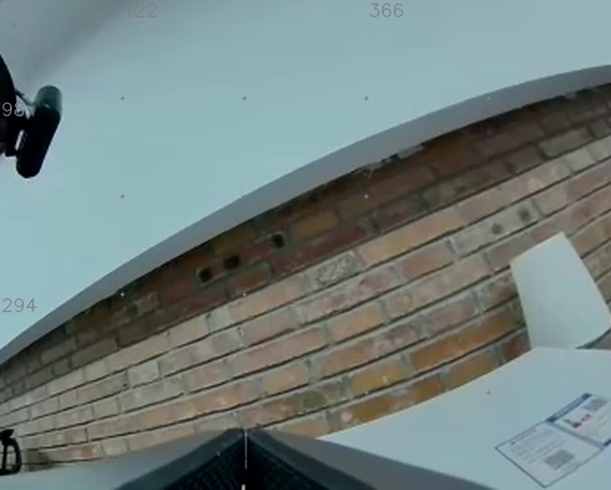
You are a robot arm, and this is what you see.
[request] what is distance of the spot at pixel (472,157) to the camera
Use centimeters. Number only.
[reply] 62.5
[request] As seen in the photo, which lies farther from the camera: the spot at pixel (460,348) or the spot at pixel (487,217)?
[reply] spot at pixel (487,217)
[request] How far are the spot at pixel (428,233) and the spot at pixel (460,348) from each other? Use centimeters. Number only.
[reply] 24.3
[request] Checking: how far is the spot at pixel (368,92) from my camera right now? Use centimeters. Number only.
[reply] 54.5
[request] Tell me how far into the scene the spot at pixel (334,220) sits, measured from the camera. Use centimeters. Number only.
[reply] 62.3
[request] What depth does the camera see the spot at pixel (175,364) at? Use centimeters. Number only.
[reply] 56.6
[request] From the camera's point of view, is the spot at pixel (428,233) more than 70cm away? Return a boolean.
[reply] false
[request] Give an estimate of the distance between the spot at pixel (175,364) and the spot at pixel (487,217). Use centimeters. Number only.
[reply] 79.9
